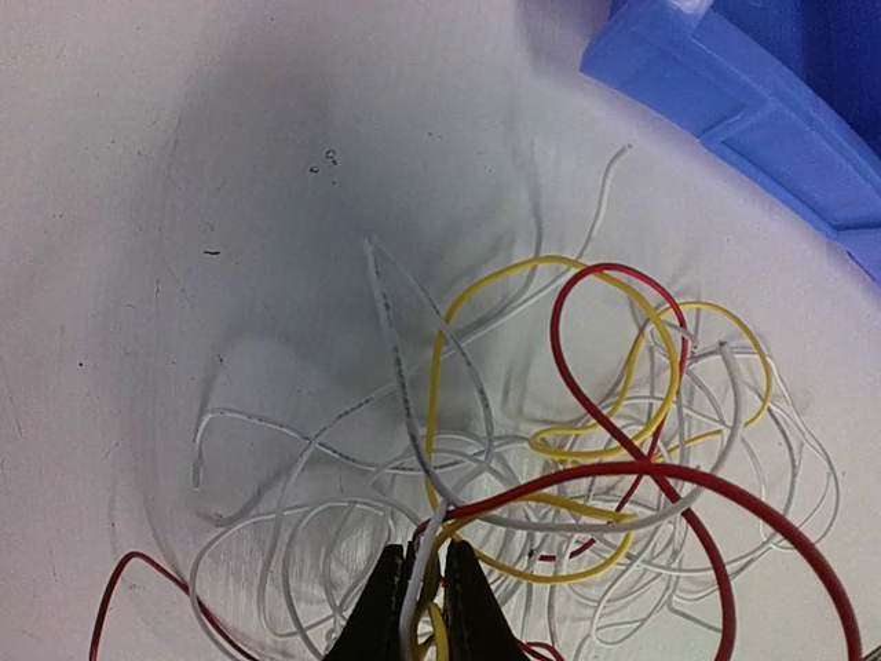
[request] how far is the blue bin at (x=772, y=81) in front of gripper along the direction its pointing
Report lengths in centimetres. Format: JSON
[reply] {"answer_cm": 3.4}
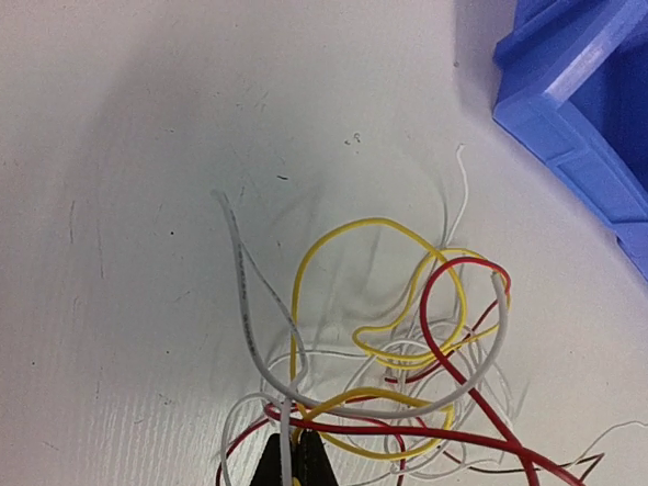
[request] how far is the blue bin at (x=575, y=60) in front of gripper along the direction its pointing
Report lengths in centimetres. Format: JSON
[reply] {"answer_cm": 7.0}
